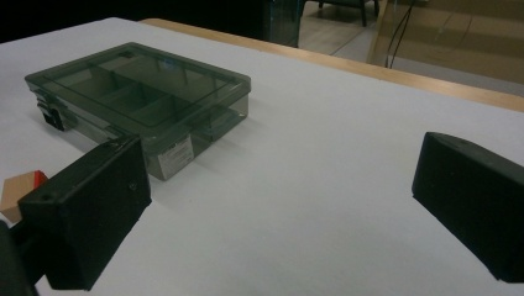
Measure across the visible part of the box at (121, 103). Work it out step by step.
Actual span ≈ 21.1 cm
Opposite edges: (28, 76), (225, 133)
Apparent span = √((225 − 28)² + (133 − 76)²) = 205 px
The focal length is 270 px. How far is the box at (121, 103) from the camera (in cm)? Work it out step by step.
Depth = focal length × actual span ÷ apparent span = 270 × 21.1 ÷ 205 = 27.8 cm
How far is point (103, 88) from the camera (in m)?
0.277
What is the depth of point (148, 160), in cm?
21.8
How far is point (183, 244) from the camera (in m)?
0.183
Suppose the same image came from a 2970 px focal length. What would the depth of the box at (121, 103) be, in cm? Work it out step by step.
Depth = focal length × actual span ÷ apparent span = 2970 × 21.1 ÷ 205 = 305.7 cm
